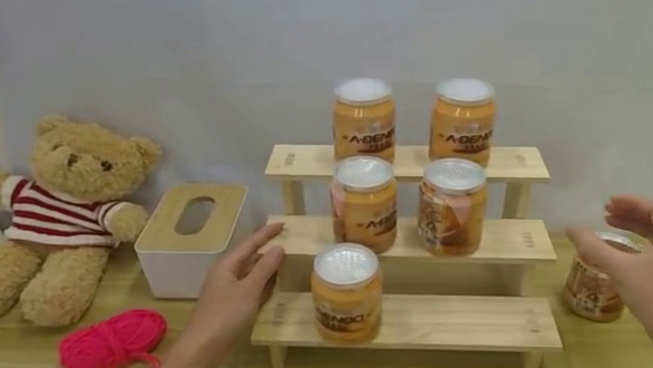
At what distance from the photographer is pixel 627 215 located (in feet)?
1.607

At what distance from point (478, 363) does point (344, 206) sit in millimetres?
225

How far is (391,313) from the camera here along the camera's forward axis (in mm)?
571

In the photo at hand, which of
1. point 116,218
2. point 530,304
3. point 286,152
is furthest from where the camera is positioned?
point 116,218

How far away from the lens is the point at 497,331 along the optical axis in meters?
0.543

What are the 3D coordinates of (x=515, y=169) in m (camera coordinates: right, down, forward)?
(0.201, -0.017, 0.590)

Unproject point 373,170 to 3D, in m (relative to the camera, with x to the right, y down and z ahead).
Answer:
(0.045, -0.015, 0.539)

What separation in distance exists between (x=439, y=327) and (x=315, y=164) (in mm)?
226

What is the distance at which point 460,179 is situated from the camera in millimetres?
524

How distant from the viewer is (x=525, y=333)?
21.26 inches

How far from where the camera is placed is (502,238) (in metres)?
0.582

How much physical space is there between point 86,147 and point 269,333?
0.337 metres

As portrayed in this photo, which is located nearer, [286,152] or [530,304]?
[530,304]

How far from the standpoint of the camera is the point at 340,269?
0.506 m

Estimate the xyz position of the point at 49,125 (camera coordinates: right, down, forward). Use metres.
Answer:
(-0.335, -0.079, 0.716)

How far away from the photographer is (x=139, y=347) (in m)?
0.601

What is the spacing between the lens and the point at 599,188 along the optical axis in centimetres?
71.0

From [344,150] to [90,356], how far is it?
1.080 ft

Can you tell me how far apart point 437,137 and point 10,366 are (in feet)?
1.647

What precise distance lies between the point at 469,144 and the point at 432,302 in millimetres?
181

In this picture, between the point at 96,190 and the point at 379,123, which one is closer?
the point at 379,123

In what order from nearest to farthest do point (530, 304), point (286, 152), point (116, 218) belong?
point (530, 304) → point (286, 152) → point (116, 218)

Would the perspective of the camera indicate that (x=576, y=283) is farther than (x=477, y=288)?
No
